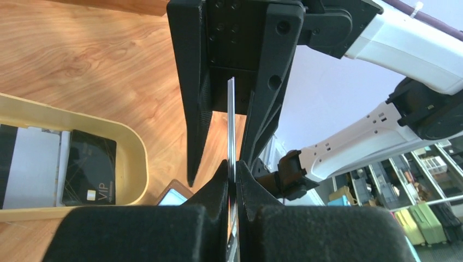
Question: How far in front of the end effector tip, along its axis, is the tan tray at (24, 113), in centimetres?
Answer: In the gripper's forward direction, the gap from the tips to the tan tray at (24, 113) measures 7.6 centimetres.

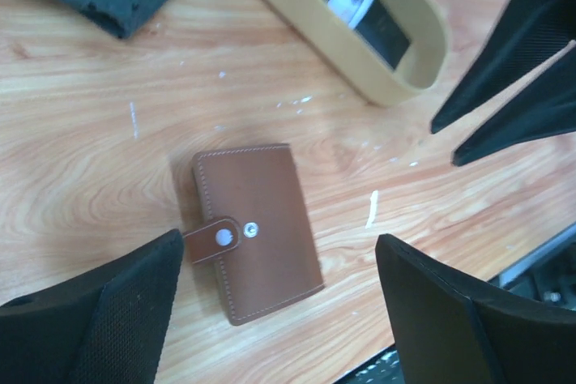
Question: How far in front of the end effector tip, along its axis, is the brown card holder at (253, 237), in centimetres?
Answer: In the gripper's forward direction, the gap from the tips to the brown card holder at (253, 237) measures 3.6 centimetres.

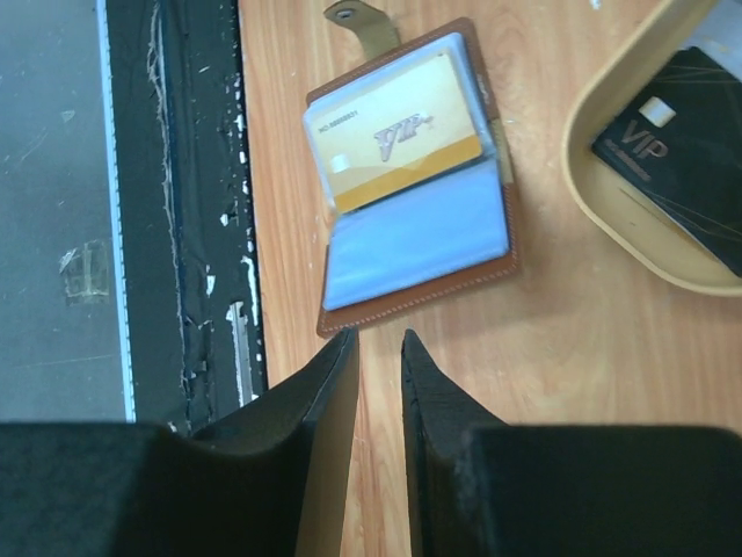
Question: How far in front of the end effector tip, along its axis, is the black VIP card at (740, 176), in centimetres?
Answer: In the gripper's forward direction, the gap from the tips to the black VIP card at (740, 176) measures 7.9 centimetres.

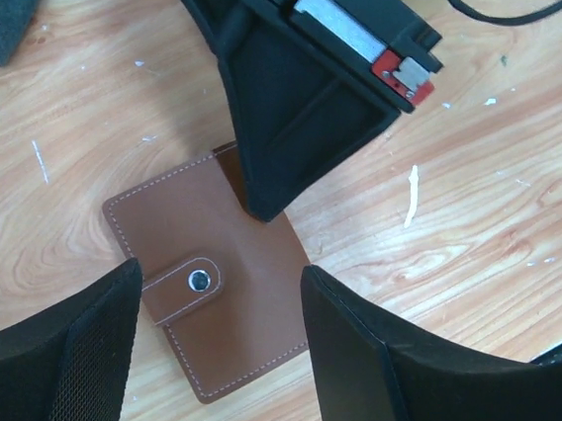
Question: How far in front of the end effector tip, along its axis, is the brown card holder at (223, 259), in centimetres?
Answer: In the gripper's forward direction, the gap from the tips to the brown card holder at (223, 259) measures 3.1 centimetres.

